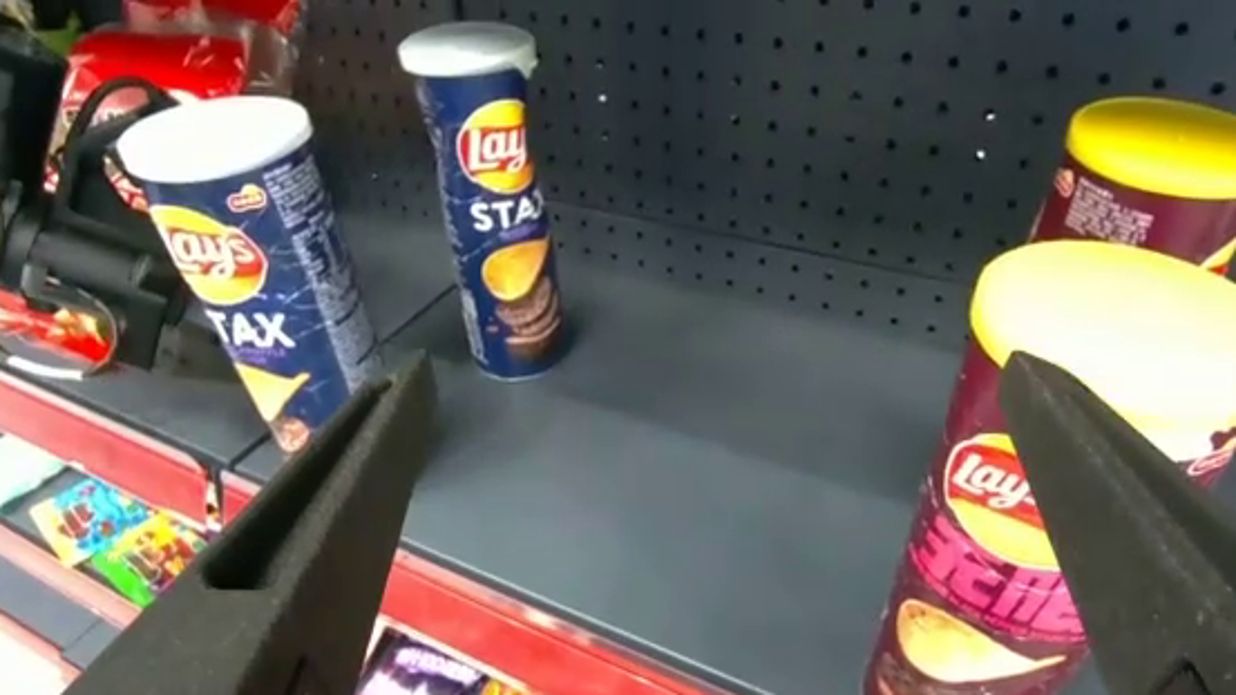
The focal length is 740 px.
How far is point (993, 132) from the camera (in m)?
0.404
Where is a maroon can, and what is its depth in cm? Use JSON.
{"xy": [1174, 166], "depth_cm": 24.2}
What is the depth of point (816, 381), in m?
0.472
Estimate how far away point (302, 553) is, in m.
0.087
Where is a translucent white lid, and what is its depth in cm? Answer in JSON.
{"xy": [459, 48], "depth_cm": 35.7}
